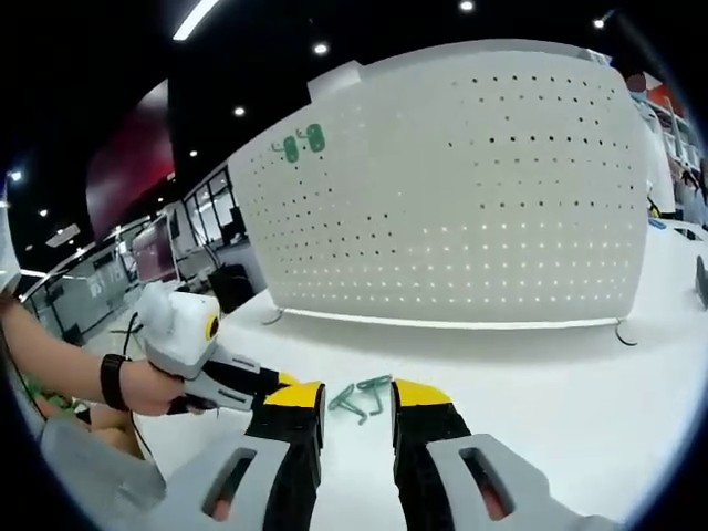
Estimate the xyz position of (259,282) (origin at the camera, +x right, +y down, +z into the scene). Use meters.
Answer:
(-1.066, 0.096, 2.383)

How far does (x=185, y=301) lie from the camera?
0.539ft

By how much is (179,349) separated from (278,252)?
31.7 centimetres

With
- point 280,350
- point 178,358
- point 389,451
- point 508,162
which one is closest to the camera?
point 178,358

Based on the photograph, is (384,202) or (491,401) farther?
(384,202)

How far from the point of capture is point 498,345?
26.5 cm

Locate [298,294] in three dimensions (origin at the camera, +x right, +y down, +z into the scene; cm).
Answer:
(-12.3, 4.3, 47.2)

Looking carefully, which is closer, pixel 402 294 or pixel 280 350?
pixel 402 294

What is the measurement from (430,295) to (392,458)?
0.23 meters

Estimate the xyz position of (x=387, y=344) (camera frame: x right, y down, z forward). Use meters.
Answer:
(0.045, 0.107, 0.340)

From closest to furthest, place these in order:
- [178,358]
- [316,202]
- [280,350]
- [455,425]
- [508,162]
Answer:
1. [455,425]
2. [178,358]
3. [508,162]
4. [316,202]
5. [280,350]

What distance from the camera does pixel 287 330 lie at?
17.60 inches

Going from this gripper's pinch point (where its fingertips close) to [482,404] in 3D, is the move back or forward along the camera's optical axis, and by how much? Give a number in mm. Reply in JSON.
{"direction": "forward", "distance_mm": 69}

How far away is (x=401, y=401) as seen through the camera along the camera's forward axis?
0.275 ft

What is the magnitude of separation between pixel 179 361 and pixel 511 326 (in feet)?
1.32

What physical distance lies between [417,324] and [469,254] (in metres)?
0.14

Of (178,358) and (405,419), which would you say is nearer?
(405,419)

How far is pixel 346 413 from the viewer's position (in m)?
0.24

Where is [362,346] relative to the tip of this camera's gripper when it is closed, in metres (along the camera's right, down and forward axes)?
(-0.004, 0.058, 0.223)

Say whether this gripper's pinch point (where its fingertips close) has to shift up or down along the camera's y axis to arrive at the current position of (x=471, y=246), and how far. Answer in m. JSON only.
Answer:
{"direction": "up", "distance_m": 0.090}

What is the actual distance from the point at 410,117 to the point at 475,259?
0.20 meters

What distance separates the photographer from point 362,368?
30.4cm

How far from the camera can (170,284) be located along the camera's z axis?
59.0 cm

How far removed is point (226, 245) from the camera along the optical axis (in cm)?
257.9

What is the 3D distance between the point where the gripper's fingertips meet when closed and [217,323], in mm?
157

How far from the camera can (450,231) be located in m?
0.28
